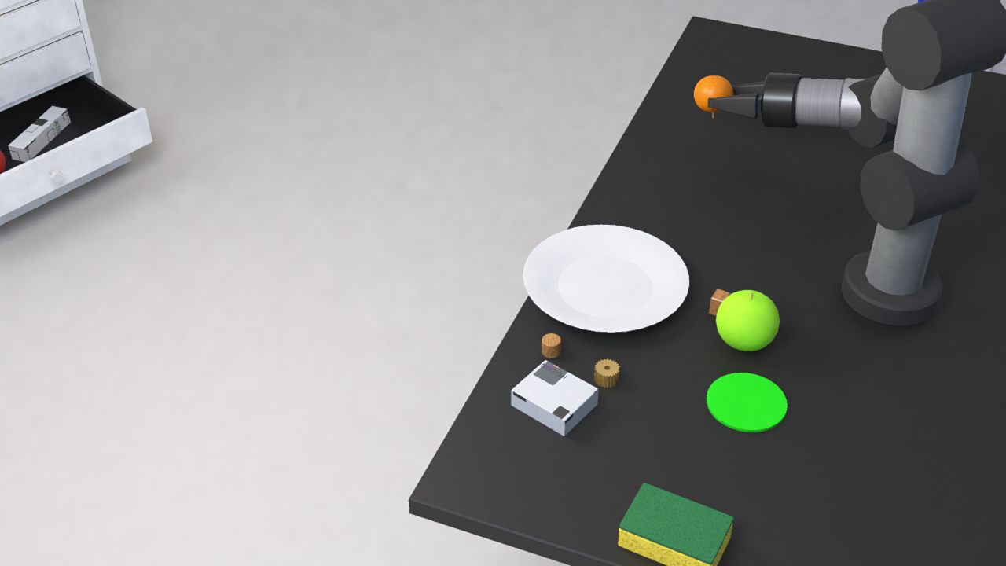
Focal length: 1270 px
Input: Check whether the distance from the camera to the box near column 555, row 397 exceeds 3 metres. (yes/no)
Output: No
Input: The plate near column 606, row 278 and the sponge near column 674, row 529: distance? I need it in meters.
Output: About 0.48 metres
Input: Please compute the straight-line distance between the box near column 555, row 397 and the cylinder near column 551, row 345. I need it in meters.
Output: About 0.10 metres
Input: Based on this photo, what's the distance between the spot at pixel column 611, row 384 and the spot at pixel column 622, row 317? I need it in meters.
Output: About 0.13 metres
